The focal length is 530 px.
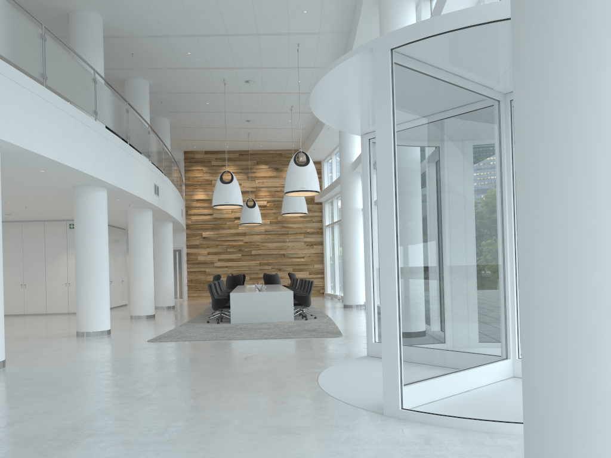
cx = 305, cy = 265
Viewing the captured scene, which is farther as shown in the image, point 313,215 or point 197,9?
point 313,215

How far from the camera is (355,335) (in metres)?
9.82

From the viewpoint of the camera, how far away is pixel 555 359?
2156mm

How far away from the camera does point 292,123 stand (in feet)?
64.7

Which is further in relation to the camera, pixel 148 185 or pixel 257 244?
pixel 257 244

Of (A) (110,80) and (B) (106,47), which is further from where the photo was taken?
(A) (110,80)

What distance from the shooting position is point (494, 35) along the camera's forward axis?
393cm

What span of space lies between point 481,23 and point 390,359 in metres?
2.70

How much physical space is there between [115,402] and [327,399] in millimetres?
2065

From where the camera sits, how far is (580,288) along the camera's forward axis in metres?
2.08

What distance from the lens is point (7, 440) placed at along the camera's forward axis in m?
4.06

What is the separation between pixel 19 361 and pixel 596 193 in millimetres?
8074

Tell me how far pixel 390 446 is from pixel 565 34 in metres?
2.73

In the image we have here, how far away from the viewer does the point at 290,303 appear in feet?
41.5

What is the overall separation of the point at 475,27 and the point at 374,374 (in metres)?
3.77

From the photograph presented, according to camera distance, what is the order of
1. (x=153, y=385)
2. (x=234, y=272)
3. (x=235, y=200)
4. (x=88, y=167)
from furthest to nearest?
(x=234, y=272) → (x=235, y=200) → (x=88, y=167) → (x=153, y=385)

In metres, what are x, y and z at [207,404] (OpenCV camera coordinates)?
(-0.93, 1.31, 4.99)

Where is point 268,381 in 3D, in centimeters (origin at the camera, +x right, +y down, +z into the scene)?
(-41, 130, 596)

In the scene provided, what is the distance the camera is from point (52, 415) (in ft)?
15.5

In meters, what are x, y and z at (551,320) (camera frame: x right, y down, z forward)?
(1.01, 0.23, 2.17)

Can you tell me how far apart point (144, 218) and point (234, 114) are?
571 centimetres

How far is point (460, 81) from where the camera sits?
404 centimetres

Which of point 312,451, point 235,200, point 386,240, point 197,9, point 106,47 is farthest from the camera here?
point 235,200
